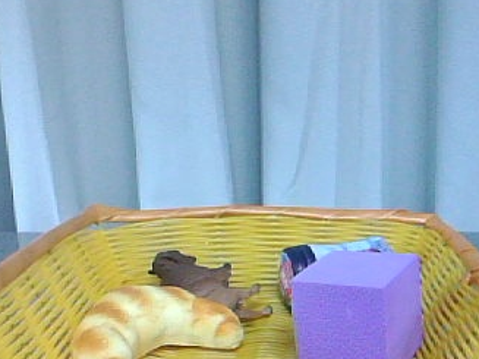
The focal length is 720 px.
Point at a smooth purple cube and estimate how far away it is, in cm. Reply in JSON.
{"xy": [356, 299], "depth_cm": 40.3}
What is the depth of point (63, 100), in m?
0.744
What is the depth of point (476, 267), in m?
0.444
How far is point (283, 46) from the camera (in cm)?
69.0
